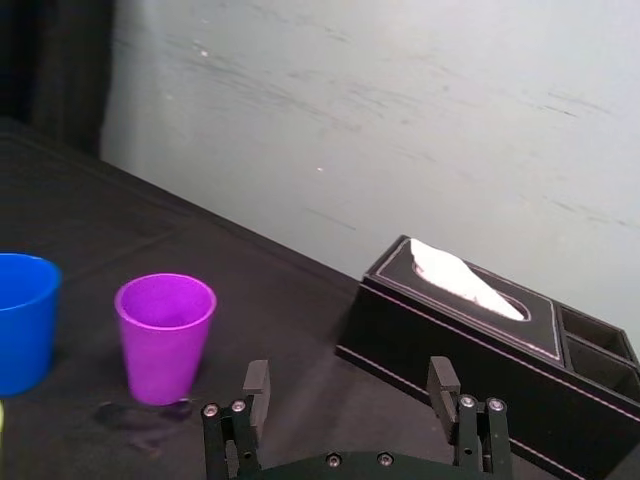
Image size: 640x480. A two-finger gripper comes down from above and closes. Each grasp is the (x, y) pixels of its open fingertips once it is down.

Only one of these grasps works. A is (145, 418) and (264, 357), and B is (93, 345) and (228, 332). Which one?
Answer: B

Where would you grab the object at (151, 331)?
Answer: [[97, 330], [225, 333]]

